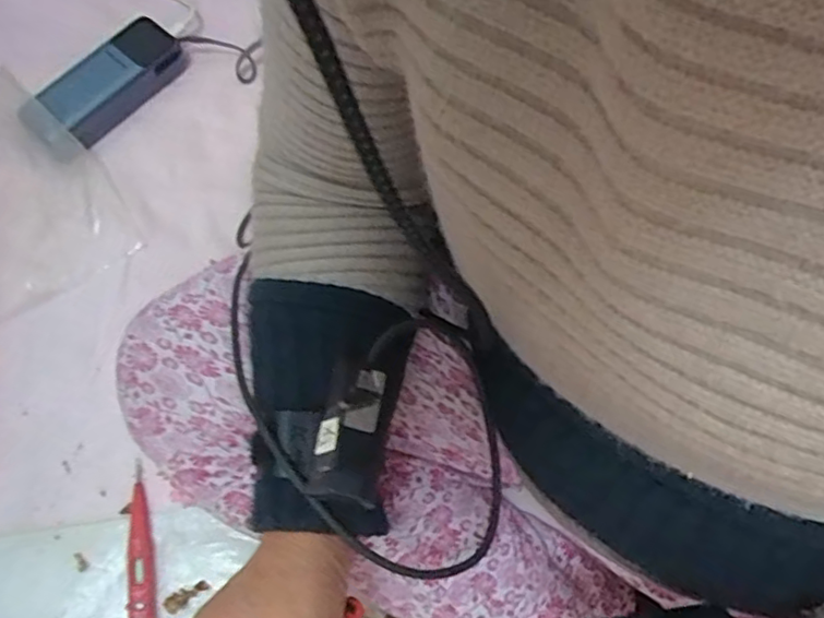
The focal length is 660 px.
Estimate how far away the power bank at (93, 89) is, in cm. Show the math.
Edge pixels: (41, 141), (174, 36)
Actual size ≈ 15.8 cm
Size in the image = √((174 - 41)² + (141 - 36)²) = 169 px
Depth = focal length · actual size / size in the image = 660 · 15.8 / 169 = 61.7 cm
